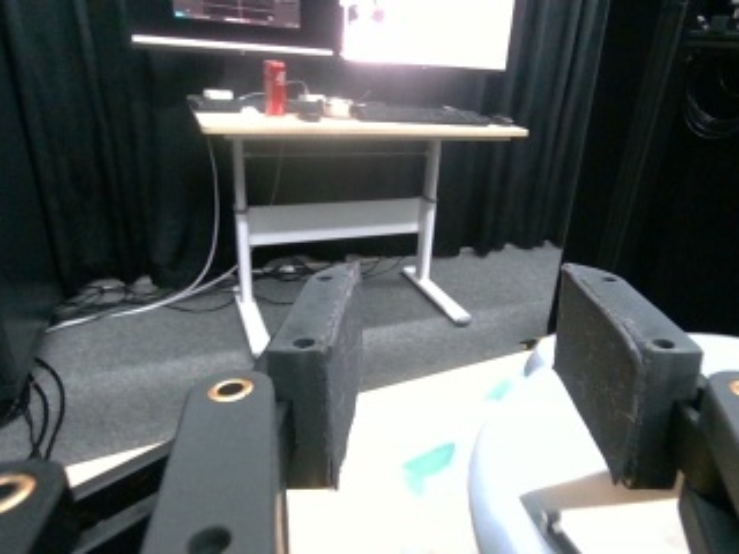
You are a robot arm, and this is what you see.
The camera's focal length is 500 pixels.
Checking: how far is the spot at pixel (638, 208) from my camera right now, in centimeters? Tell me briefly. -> In this image, the depth of the spot at pixel (638, 208) is roughly 143.0 cm.
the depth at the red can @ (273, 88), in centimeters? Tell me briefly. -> The camera is separated from the red can @ (273, 88) by 138.0 cm.
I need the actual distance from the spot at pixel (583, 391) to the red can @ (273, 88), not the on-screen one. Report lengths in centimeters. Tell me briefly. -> From the spot at pixel (583, 391) to the red can @ (273, 88) it is 142.5 cm.
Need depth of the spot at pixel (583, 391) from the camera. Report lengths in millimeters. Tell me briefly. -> The range from the camera to the spot at pixel (583, 391) is 90 mm.
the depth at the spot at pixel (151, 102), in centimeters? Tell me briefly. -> In this image, the depth of the spot at pixel (151, 102) is roughly 171.4 cm.
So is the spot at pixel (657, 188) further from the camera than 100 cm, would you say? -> Yes.
